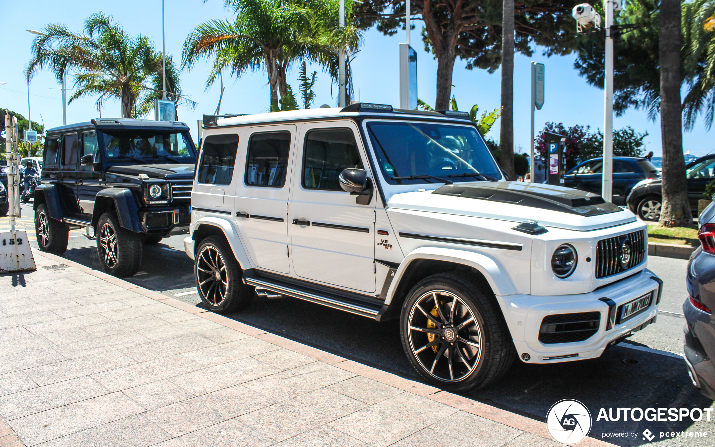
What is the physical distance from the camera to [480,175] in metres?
4.87

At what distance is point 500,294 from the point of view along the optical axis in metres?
3.49

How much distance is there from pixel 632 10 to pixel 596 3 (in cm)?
301

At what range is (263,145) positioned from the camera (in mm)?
5414

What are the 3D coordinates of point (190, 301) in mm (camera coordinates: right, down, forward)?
(-1997, 929, 6648)

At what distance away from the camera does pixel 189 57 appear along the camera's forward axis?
1870cm

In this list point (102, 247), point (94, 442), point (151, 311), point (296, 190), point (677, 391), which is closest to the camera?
point (94, 442)

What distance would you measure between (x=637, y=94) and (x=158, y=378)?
25150 millimetres

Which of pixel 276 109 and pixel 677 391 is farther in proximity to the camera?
pixel 276 109

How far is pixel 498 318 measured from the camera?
3594 millimetres

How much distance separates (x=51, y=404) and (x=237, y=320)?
2200 millimetres

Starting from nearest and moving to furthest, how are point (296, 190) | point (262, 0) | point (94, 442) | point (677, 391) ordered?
point (94, 442), point (677, 391), point (296, 190), point (262, 0)

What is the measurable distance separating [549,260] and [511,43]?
44.2 ft

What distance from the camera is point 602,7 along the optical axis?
2067 centimetres

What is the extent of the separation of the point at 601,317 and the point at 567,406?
693 millimetres

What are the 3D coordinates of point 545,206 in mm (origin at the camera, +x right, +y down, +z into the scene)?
(1265, -111, 3732)

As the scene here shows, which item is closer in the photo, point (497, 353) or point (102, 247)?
point (497, 353)

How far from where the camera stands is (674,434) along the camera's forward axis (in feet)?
10.7

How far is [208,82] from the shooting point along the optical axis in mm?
19312

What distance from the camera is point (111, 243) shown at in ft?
26.2

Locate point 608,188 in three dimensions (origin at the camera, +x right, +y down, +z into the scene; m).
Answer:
(5.39, -0.76, 11.96)

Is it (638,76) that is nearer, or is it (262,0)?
(262,0)

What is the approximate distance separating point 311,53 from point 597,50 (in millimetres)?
13086
